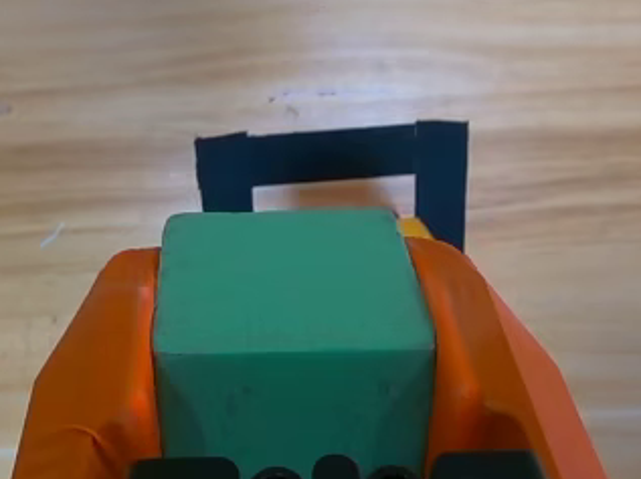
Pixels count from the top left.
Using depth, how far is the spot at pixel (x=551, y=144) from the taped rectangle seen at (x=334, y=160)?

That's roughly 82 mm.

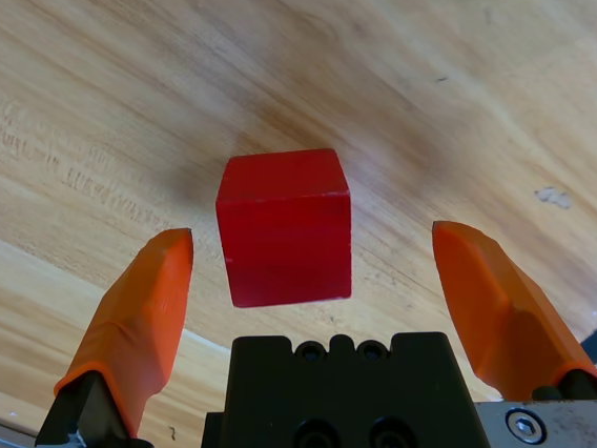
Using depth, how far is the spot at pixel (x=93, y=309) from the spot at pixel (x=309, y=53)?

That's roughly 146 mm.

